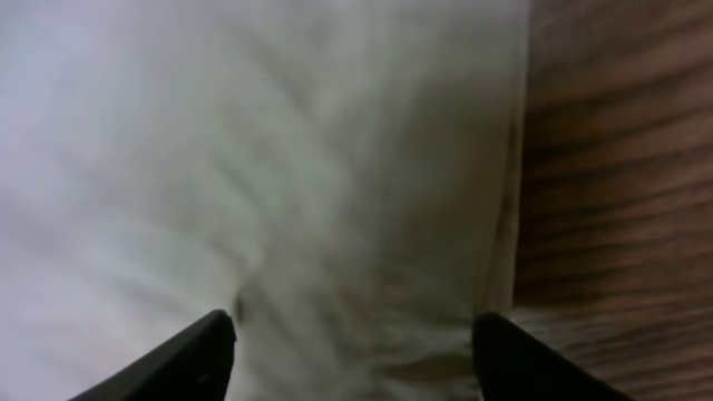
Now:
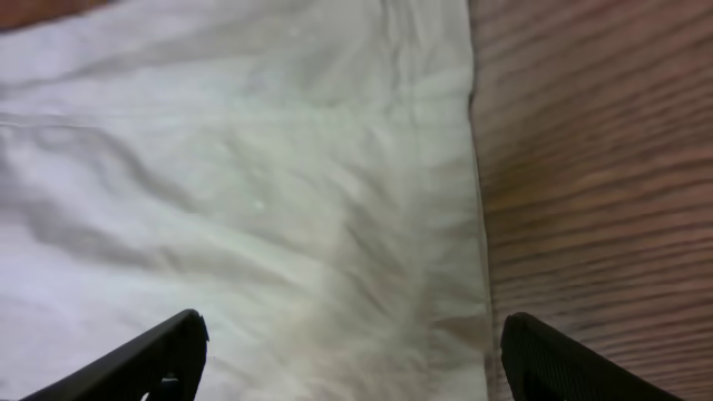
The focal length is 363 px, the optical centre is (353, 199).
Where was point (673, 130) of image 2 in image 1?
out of view
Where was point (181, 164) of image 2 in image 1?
out of view
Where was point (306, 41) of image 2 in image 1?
out of view
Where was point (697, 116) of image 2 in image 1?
out of view
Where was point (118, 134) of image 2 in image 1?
out of view
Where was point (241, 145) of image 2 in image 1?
out of view
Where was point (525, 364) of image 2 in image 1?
on the gripper
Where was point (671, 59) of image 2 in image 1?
out of view
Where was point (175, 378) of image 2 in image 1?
on the gripper
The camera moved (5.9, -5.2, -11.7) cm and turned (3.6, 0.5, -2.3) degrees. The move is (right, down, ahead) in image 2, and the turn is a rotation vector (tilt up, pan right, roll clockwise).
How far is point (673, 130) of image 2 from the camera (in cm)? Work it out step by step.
Match in image 1: out of view, so can't triangulate
Depth: about 15.8 cm
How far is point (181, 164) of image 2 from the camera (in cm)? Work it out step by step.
Match in image 1: out of view, so can't triangulate
Depth: about 22.9 cm
